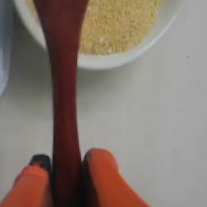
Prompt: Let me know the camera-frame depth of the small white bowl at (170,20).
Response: I'd estimate 23.3 cm.

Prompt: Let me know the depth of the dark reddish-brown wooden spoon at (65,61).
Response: I'd estimate 9.6 cm.

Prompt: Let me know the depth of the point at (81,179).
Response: I'd estimate 10.9 cm.

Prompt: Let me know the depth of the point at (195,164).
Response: I'd estimate 38.1 cm.

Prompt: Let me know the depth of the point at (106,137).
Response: I'd estimate 30.6 cm.

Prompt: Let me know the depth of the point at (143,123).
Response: I'd estimate 32.5 cm.

